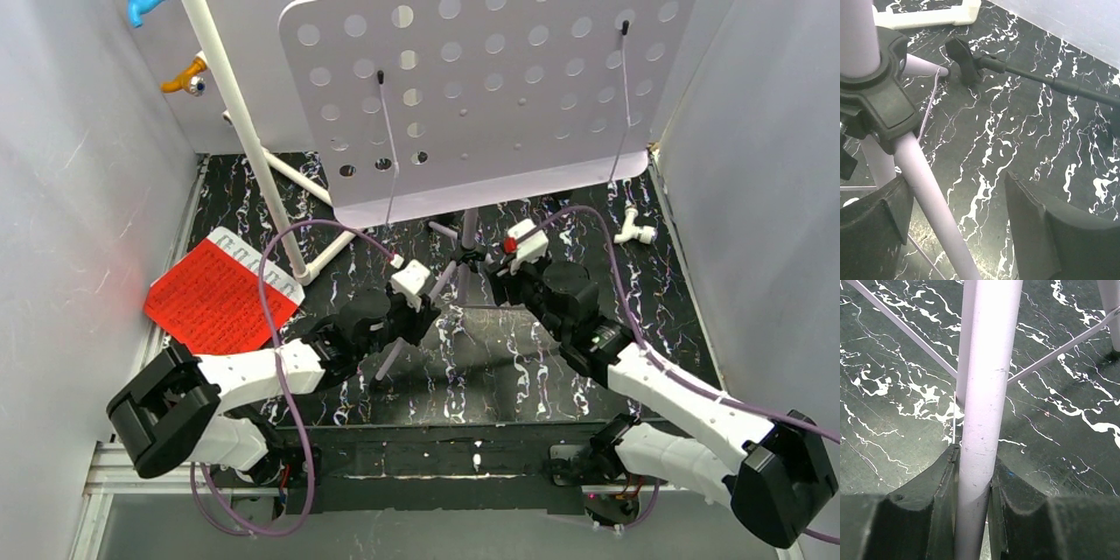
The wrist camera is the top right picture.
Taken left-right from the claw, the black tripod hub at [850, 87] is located 38 millimetres left.
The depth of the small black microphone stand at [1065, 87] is 397 millimetres.
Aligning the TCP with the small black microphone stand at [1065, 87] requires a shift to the right.
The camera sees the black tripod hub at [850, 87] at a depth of 101 millimetres.
